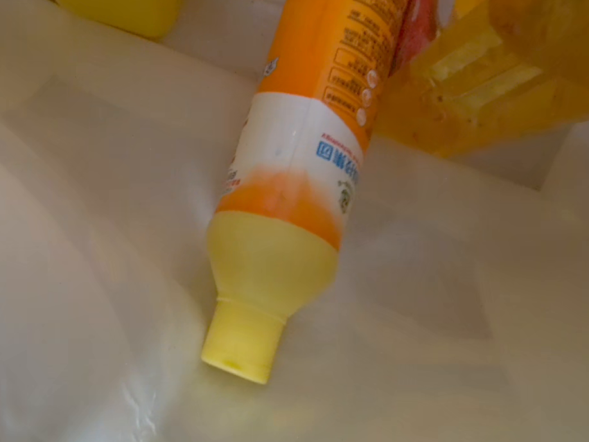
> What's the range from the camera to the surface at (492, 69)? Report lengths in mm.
179 mm
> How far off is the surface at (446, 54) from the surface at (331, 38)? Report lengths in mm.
42 mm
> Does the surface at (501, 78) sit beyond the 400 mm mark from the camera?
No
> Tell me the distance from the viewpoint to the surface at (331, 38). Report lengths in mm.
183 mm
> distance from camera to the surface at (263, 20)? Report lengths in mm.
250 mm
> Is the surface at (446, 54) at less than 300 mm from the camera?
Yes
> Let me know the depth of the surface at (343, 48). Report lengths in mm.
183 mm
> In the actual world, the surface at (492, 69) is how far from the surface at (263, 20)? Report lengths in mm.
124 mm
